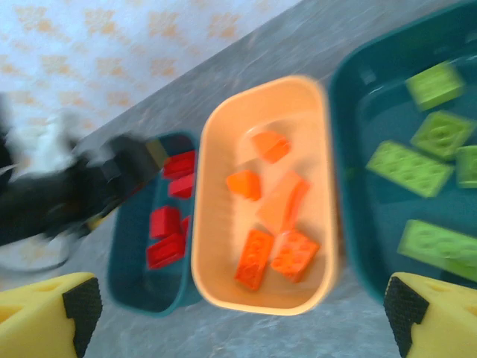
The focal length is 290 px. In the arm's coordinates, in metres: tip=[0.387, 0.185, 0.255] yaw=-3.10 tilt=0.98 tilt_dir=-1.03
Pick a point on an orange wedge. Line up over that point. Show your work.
Orange wedge: at (272, 145)
Where the gripper would land: (371, 286)
Error right in the image ~ -0.098 m
Error up in the image ~ 0.162 m
Image right, in the arm's axes = (cos(yaw), sin(yaw)) = (cos(-3.10), sin(-3.10)) = (-0.999, -0.042)
Image up, in the arm's axes = (-sin(yaw), cos(yaw)) = (0.042, -0.999)
Move = error right * image right + error up * image up = -0.098 * (-0.999, -0.042) + 0.162 * (0.042, -0.999) = (0.105, -0.158) m
Goal = tip + move = (0.387, 0.185) + (0.105, -0.158) = (0.492, 0.027) m
Distance to move = sqrt(0.105**2 + (-0.158)**2) = 0.190 m
Lined up before moving (within 0.02 m)? 0.190 >= 0.02, so no
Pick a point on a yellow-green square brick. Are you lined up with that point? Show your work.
Yellow-green square brick: at (437, 85)
Where the gripper would land: (371, 286)
Error right in the image ~ 0.078 m
Error up in the image ~ 0.179 m
Image right, in the arm's axes = (cos(yaw), sin(yaw)) = (cos(-3.10), sin(-3.10)) = (-0.999, -0.042)
Image up, in the arm's axes = (-sin(yaw), cos(yaw)) = (0.042, -0.999)
Move = error right * image right + error up * image up = 0.078 * (-0.999, -0.042) + 0.179 * (0.042, -0.999) = (-0.070, -0.182) m
Goal = tip + move = (0.387, 0.185) + (-0.070, -0.182) = (0.317, 0.003) m
Distance to move = sqrt((-0.070)**2 + (-0.182)**2) = 0.195 m
Lined up (within 0.02 m)? 0.195 >= 0.02, so no
